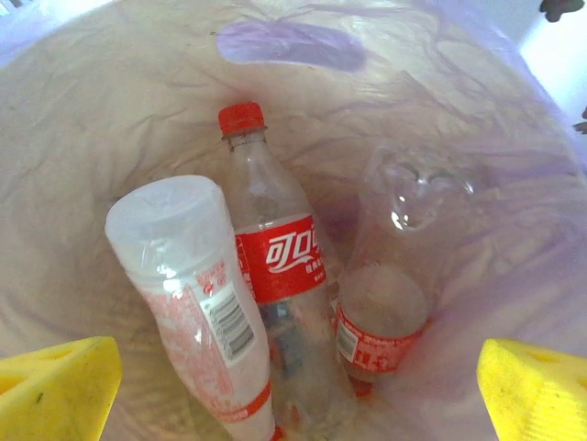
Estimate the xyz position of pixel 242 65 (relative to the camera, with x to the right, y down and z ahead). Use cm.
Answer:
(-3.0, -9.1, 21.2)

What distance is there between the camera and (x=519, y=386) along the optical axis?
72 mm

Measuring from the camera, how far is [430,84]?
0.580 ft

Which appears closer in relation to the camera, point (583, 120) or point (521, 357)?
point (521, 357)

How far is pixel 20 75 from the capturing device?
15.9 cm

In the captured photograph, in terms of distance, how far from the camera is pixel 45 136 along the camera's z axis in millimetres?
184

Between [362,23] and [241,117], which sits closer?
[362,23]

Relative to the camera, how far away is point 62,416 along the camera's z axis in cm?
6.8

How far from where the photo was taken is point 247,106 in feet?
0.764

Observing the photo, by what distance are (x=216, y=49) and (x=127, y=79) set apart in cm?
5.2

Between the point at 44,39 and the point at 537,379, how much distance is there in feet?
0.690

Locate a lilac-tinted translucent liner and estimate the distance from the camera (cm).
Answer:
(440, 73), 17.1 cm

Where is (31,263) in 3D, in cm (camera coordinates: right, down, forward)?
(-14.8, 2.4, 20.2)

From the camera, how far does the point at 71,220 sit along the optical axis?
8.77 inches

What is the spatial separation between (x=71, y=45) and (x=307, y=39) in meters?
0.117

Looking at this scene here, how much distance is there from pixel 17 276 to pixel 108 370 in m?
0.155

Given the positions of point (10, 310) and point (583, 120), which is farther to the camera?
point (583, 120)

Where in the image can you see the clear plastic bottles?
(275, 276)

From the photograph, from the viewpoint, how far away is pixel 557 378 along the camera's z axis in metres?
0.064
